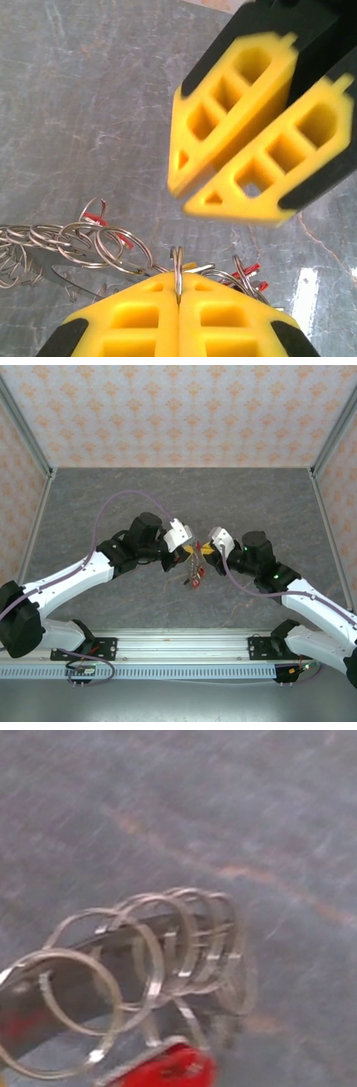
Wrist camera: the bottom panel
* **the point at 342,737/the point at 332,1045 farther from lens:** the point at 342,737
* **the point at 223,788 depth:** 48 centimeters
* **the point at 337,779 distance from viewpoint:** 52 centimeters
